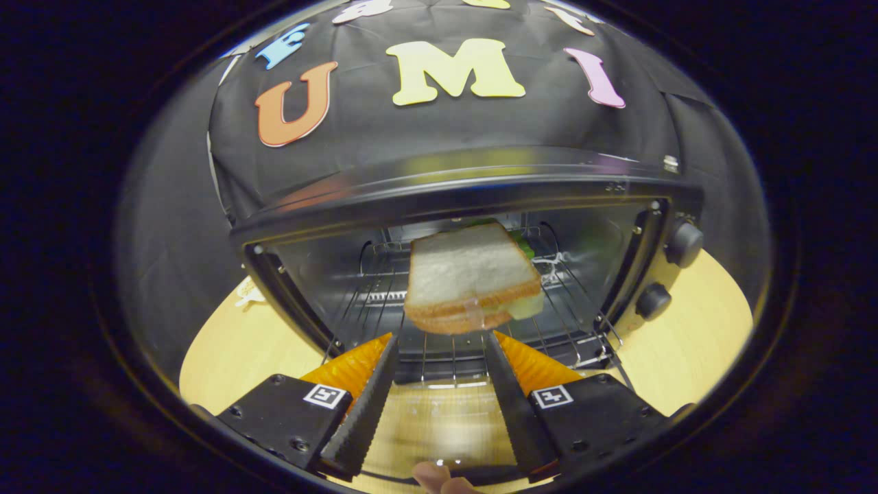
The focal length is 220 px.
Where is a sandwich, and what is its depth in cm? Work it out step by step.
Pixel: (474, 276)
Edge pixels: (407, 293), (533, 266)
Size in pixels = sqrt((533 - 407)**2 + (293 - 266)**2) = 129 px
True size ~ 9.3 cm
Distance = focal length * true size / size in pixels = 220 * 9.3 / 129 = 15.9 cm
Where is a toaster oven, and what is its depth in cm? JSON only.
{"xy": [373, 201], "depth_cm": 7.8}
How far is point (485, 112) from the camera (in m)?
0.437
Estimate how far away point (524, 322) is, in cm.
20.2
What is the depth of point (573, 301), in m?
0.203
